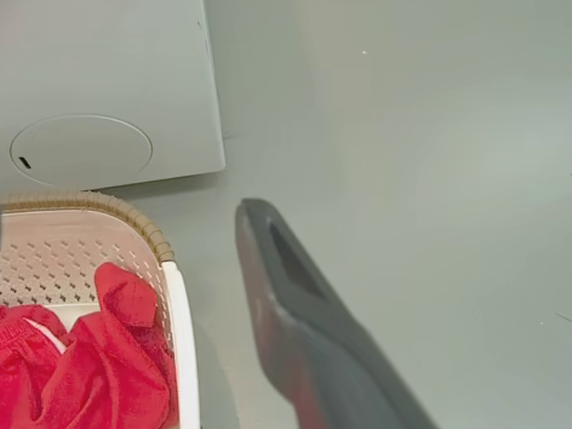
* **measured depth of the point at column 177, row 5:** 35 centimetres
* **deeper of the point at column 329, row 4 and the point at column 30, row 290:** The point at column 329, row 4
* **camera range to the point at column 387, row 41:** 61 centimetres
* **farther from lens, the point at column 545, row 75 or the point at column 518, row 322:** The point at column 545, row 75
